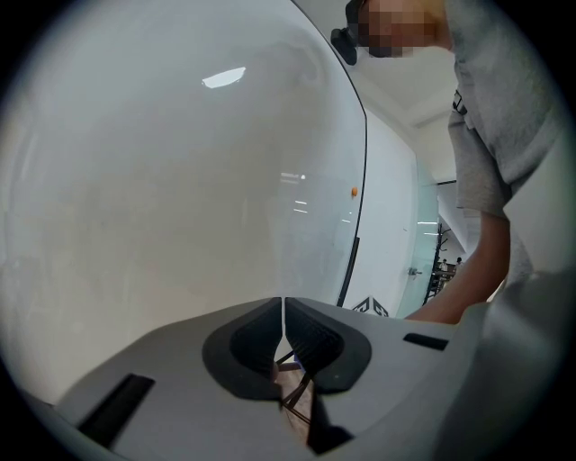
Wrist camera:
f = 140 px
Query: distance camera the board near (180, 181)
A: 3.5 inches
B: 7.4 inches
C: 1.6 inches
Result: A: 3.5 inches
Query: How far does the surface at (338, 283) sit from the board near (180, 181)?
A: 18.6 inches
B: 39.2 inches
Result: A: 18.6 inches
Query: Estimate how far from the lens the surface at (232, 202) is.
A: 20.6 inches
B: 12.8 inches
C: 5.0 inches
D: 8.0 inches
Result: C: 5.0 inches
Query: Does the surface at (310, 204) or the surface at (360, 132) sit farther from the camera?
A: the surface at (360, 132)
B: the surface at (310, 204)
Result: A: the surface at (360, 132)
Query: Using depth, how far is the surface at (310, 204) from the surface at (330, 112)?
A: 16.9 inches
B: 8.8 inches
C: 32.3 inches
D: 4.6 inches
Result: B: 8.8 inches
